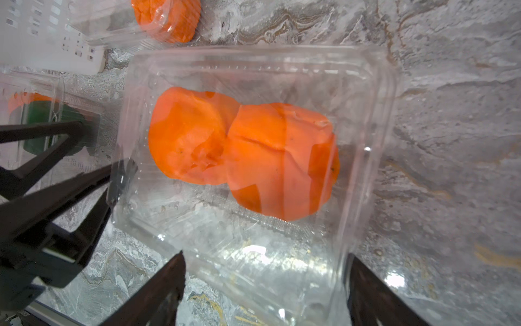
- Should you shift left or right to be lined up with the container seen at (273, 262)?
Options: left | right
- right
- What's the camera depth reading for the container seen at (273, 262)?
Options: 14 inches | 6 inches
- 6 inches
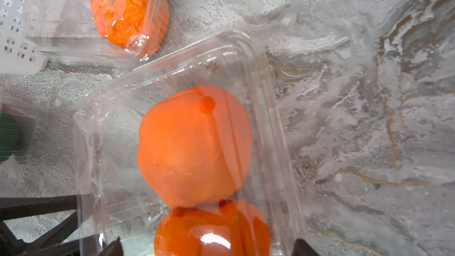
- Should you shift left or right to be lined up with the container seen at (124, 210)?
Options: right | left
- left
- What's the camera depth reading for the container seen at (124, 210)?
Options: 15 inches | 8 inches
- 8 inches
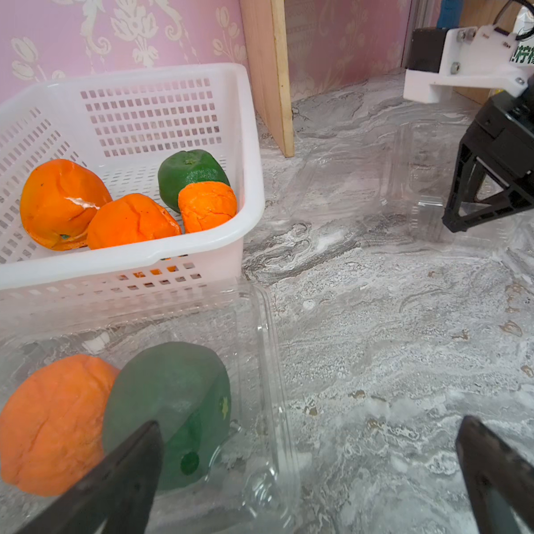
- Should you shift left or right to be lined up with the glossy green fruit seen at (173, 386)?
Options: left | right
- left
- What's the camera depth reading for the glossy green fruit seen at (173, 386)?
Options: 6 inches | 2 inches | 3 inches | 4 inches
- 6 inches
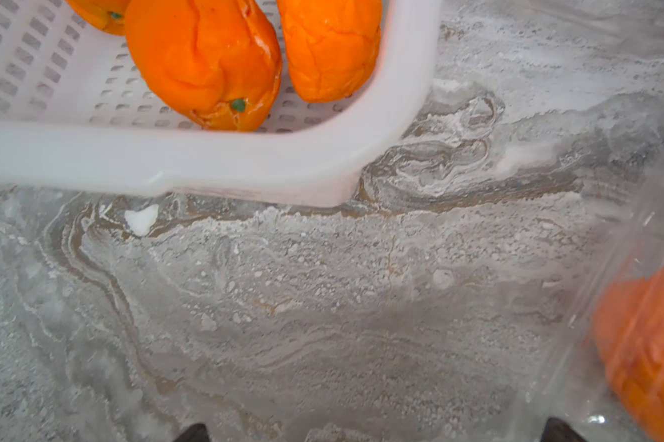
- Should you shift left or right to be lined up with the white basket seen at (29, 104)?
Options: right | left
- left
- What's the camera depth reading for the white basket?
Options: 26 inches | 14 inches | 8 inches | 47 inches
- 8 inches
